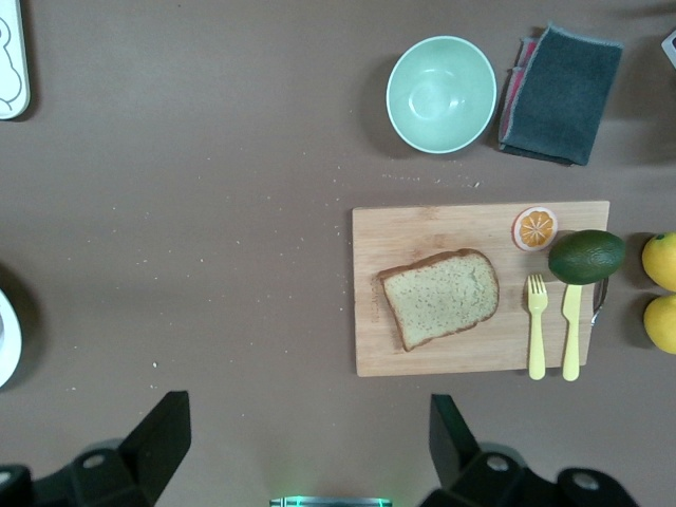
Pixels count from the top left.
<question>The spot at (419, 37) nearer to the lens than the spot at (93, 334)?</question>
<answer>yes</answer>
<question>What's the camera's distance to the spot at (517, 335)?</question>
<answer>approximately 22.1 in</answer>
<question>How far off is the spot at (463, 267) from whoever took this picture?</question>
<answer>approximately 20.2 in</answer>
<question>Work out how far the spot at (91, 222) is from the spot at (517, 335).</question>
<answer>approximately 23.0 in</answer>
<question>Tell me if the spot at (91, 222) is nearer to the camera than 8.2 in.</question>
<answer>no</answer>
